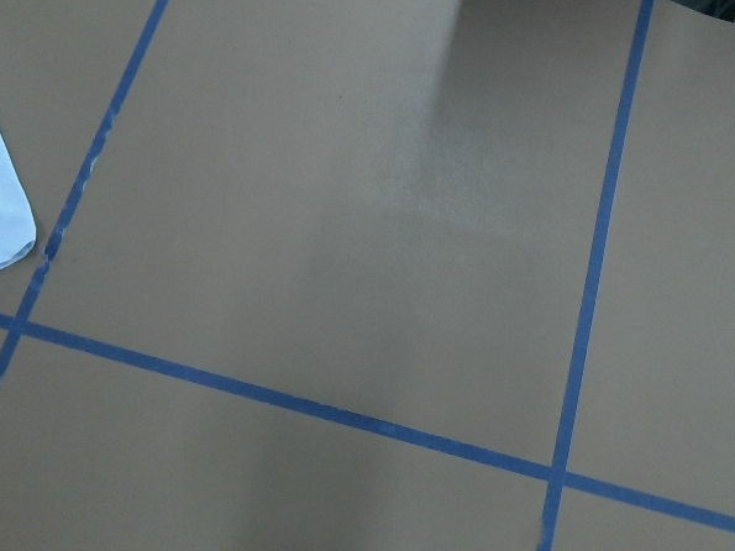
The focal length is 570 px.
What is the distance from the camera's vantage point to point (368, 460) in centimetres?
39.8

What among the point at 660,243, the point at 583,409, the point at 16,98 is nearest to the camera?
the point at 583,409

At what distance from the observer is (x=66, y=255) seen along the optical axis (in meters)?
0.438

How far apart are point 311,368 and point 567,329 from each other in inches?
7.50

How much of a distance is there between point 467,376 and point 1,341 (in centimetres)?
34.0

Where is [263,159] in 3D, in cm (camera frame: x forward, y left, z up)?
(45.7, 8.3, 9.2)

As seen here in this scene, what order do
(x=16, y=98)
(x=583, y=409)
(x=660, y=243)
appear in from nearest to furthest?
(x=583, y=409) → (x=660, y=243) → (x=16, y=98)

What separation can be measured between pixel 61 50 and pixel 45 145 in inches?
3.48

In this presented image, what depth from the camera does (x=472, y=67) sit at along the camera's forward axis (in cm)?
47.8

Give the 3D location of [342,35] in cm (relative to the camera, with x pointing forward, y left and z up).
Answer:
(48.6, 2.1, 20.5)

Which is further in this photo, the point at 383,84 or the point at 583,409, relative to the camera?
the point at 383,84

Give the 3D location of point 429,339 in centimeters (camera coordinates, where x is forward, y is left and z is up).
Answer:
(42.0, -4.5, -4.7)

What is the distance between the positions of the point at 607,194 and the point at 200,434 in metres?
0.356

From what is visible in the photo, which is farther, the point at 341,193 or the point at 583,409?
the point at 341,193

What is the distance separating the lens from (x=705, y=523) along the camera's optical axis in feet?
1.268

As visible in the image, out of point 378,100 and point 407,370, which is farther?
point 378,100

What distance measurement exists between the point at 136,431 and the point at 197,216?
16.3 cm

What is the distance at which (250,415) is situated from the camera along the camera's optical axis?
1.334 ft

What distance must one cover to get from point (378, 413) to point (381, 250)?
0.121 metres

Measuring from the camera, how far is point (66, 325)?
424 mm

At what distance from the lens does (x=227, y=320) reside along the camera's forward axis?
42.4cm

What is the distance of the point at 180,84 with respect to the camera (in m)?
0.474

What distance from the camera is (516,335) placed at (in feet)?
1.378
